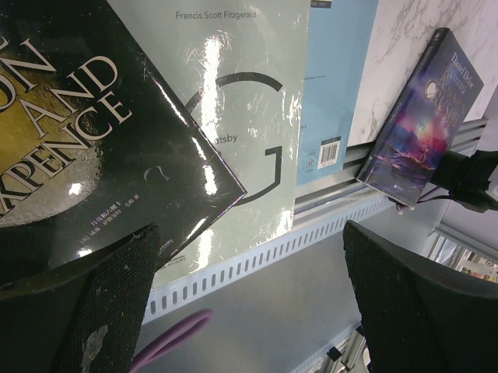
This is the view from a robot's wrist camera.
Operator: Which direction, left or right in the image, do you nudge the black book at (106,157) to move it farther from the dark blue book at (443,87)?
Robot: left
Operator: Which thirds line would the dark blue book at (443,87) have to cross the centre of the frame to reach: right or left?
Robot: left
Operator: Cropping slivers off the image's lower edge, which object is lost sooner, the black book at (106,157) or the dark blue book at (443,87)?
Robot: the black book
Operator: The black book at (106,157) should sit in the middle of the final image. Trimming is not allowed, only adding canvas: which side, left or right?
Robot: left
